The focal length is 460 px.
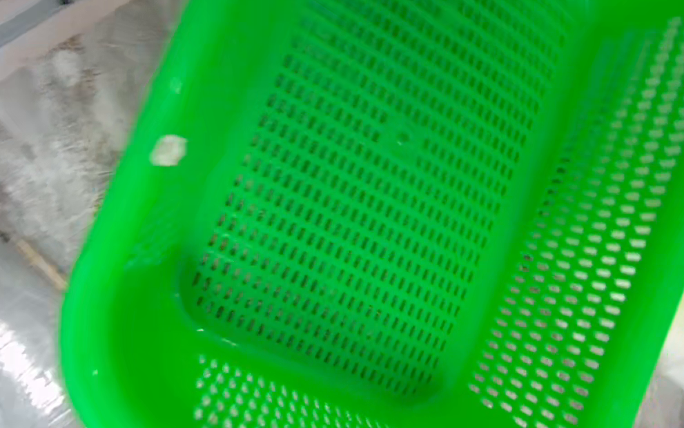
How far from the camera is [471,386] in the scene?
0.30 metres

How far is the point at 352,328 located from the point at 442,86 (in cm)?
15.4

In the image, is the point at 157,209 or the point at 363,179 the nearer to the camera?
the point at 157,209

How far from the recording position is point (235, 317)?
0.27 meters

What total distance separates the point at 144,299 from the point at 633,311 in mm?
241

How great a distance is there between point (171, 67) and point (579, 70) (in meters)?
0.27

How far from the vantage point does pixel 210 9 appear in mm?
163

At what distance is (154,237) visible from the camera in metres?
0.19

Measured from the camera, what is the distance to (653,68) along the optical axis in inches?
11.24

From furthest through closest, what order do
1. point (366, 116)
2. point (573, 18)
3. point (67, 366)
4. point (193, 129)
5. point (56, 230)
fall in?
point (573, 18), point (366, 116), point (56, 230), point (193, 129), point (67, 366)

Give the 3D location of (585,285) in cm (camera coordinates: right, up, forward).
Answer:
(13.5, -3.8, 26.9)

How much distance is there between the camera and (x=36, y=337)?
0.759 feet

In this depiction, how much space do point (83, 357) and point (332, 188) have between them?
16.7 centimetres

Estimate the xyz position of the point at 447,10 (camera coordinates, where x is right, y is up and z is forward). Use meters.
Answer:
(0.064, 0.117, 0.301)

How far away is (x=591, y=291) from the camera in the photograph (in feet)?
0.87

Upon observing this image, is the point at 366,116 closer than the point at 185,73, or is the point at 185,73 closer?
the point at 185,73

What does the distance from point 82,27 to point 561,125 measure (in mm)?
294

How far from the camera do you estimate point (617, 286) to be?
255mm

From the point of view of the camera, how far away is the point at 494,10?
12.25 inches

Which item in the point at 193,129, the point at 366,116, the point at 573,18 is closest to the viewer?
the point at 193,129

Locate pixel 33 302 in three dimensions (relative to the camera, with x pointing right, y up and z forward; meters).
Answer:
(-0.164, -0.044, 0.231)

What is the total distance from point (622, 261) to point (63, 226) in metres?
0.30

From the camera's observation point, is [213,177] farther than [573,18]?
No
